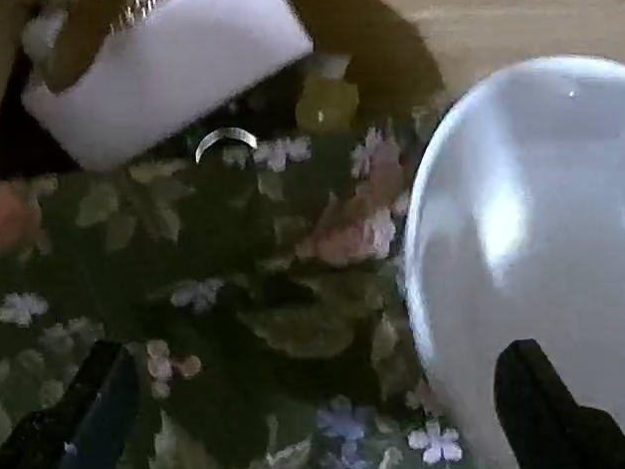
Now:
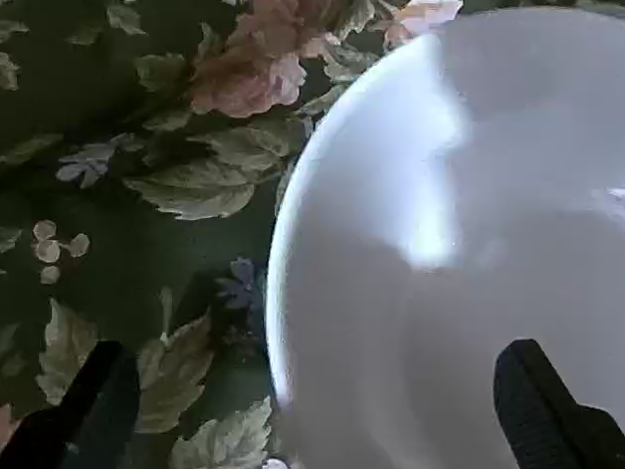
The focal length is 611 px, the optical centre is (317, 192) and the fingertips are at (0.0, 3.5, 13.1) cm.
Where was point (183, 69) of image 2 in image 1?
[308, 228]
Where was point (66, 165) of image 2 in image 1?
[179, 291]
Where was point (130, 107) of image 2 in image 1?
[252, 252]
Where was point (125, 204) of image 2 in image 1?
[236, 335]
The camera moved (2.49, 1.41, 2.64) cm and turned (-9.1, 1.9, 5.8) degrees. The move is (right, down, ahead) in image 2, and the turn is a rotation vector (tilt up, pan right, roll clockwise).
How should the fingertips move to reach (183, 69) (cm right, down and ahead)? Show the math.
Match in image 1: (308, 228)
Lens distortion: small
With the camera's turn undone = (308, 228) rotated by (9.1, -1.9, -5.8) degrees = (286, 133)
Parallax in x = 286 − 183 = 103 px
Pixels from centre = 286 − 317 = -31 px
Depth = (focal length × move right − pixels from centre × move ahead) ÷ parallax = (611 × 2.49 − (-31) × 2.64) ÷ 103 = (1521.39 − (-81.84)) ÷ 103 = 1603.23 ÷ 103 = 15.6 cm
Right of the camera = (x − centre x) × depth ÷ focal length = (183 − 317) × 15.6 ÷ 611 = -3.4 cm
Down from the camera = (y − centre y) × depth ÷ focal length = (69 − 192) × 15.6 ÷ 611 = -3.1 cm
From the fingertips = (right, down, depth) − fingertips = (-3.4, -3.1, 15.6) − (0.0, 3.5, 13.1) = (-3.4, -6.6, 2.5) cm
Between the fingers? no
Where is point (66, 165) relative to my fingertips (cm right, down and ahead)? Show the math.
Match in image 1: (179, 291)
Lens distortion: too large to triangulate
Depth ≈ 17.1 cm
Right of the camera ≈ -7.5 cm
Down from the camera ≈ -0.8 cm
From the fingertips = (right, down, depth) − fingertips = (-7.5, -0.8, 17.1) − (0.0, 3.5, 13.1) = (-7.5, -4.3, 4.0) cm
Between the fingers? no
